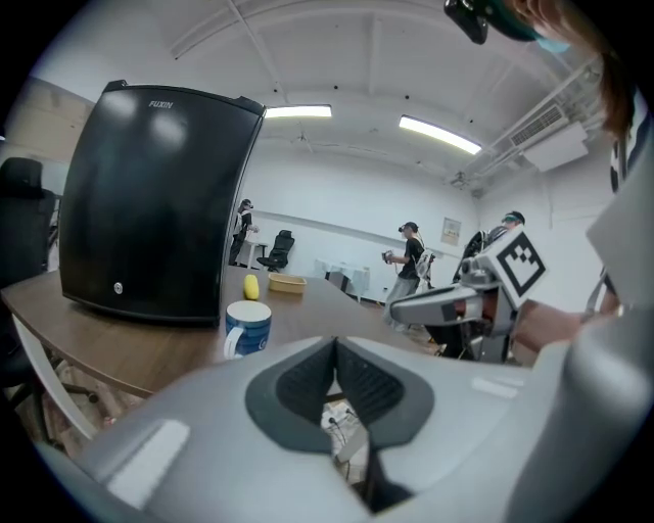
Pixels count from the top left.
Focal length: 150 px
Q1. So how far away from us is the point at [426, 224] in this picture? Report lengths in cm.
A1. Approx. 308 cm

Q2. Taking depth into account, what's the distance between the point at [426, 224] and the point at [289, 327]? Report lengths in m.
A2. Approx. 3.67 m

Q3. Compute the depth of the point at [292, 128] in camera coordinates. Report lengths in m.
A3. Approx. 2.71 m

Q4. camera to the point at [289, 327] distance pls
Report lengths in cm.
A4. Approx. 39 cm

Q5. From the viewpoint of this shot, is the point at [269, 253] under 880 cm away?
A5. Yes

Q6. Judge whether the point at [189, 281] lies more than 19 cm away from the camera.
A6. Yes

